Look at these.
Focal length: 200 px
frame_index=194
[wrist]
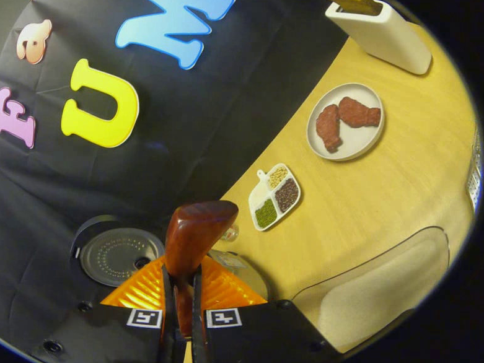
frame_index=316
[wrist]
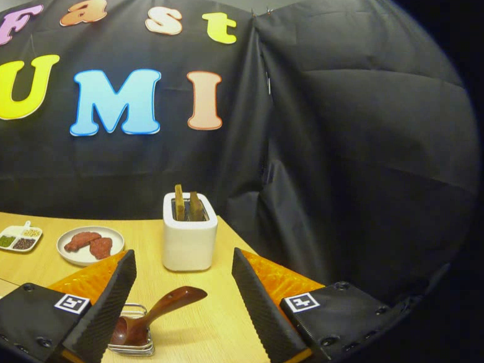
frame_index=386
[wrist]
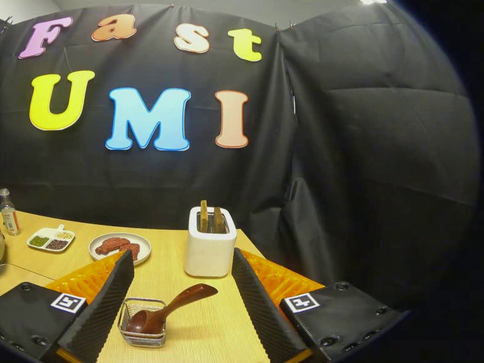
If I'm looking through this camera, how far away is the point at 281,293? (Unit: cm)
around 9.1 cm

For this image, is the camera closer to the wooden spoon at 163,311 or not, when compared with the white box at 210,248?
yes

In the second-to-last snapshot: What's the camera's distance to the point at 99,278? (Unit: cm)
around 8.0 cm

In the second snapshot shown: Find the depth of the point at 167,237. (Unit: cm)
around 38.7 cm

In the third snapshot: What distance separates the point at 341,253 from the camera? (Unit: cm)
around 69.5 cm

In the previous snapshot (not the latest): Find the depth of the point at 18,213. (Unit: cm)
around 41.6 cm

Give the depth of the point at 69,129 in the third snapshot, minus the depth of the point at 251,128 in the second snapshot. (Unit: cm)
-38.2 cm

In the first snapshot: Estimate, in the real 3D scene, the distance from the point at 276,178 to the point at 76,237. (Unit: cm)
around 51.6 cm

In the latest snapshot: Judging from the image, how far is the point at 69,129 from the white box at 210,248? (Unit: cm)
around 78.7 cm

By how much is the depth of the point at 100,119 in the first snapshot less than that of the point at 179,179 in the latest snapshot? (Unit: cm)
31.6 cm

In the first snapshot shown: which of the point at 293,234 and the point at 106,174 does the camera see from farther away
the point at 106,174

